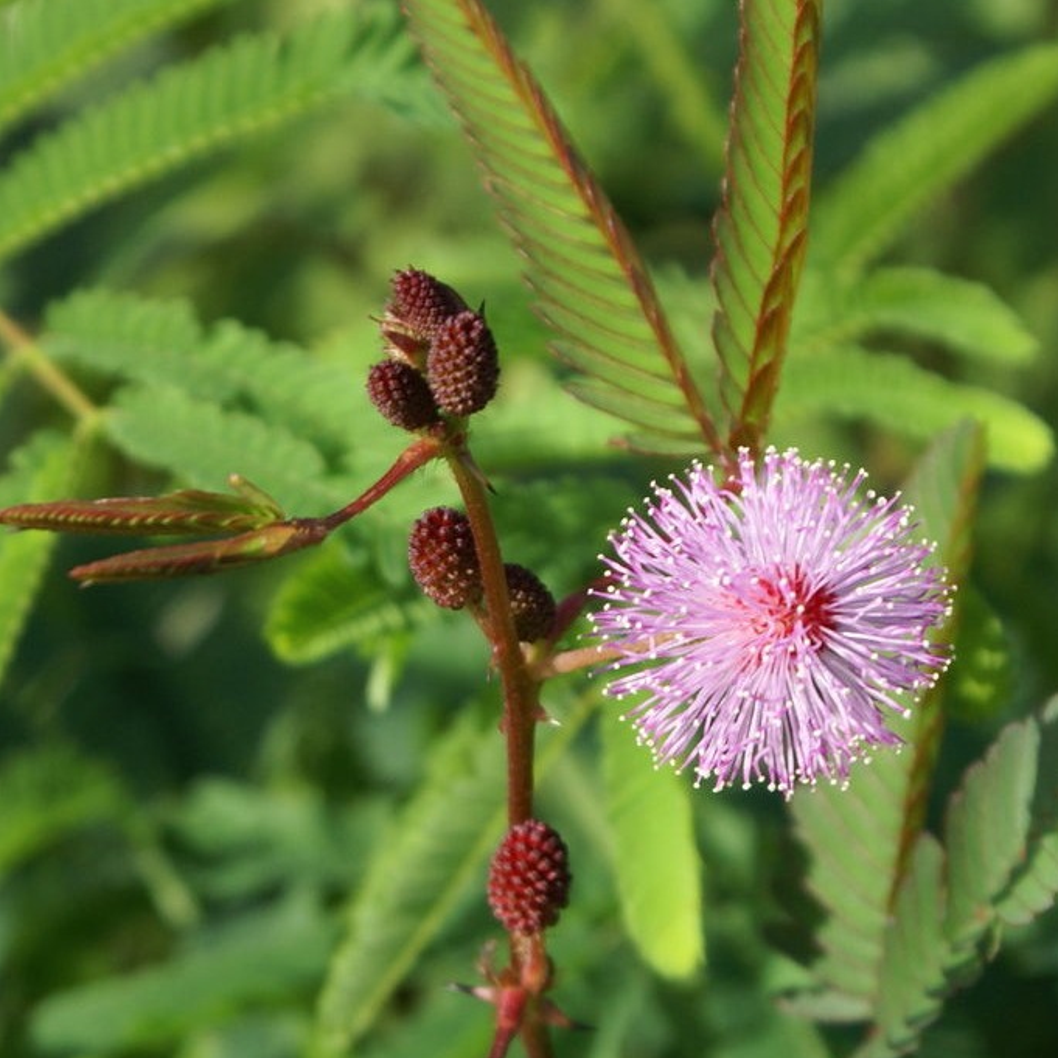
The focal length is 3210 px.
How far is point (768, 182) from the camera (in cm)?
17.2
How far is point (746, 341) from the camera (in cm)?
17.6
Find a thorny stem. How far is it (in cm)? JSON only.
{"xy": [533, 945], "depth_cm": 17.8}
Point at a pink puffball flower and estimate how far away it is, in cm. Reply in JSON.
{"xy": [769, 619], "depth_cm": 17.6}
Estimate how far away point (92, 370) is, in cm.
22.5
